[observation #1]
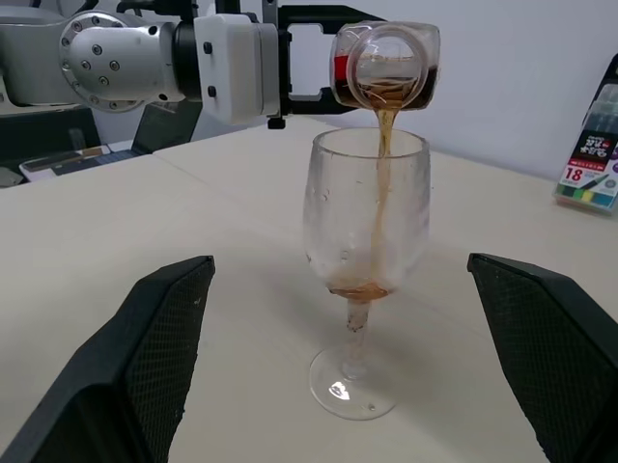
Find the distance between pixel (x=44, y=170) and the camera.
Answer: 101.4 cm
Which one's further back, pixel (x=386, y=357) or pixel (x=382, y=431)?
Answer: pixel (x=386, y=357)
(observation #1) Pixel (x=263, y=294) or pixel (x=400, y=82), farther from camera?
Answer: pixel (x=263, y=294)
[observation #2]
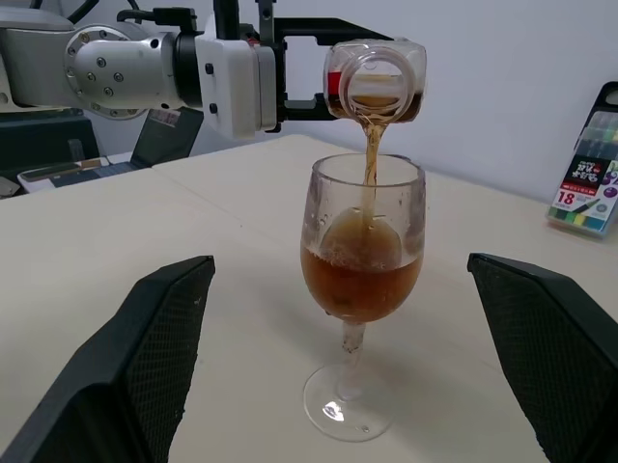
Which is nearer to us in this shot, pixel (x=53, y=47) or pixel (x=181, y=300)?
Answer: pixel (x=181, y=300)
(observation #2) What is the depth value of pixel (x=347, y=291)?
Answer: 21.3 cm
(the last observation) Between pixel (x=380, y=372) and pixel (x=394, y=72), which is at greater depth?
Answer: pixel (x=380, y=372)
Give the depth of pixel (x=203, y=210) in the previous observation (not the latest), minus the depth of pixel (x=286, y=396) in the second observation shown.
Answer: 25.8 cm
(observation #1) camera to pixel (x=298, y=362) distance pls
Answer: 30.5 cm
